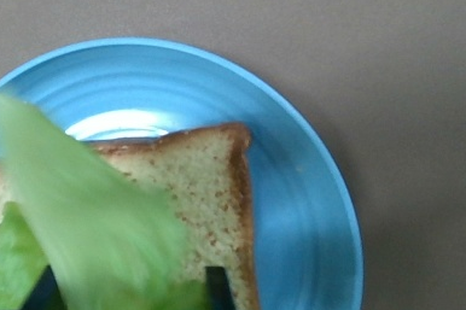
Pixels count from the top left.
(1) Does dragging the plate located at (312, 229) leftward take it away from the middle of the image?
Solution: no
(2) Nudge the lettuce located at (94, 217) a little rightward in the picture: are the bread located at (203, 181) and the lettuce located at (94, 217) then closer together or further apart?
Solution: closer together
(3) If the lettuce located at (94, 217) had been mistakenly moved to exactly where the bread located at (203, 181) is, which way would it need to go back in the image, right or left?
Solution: left
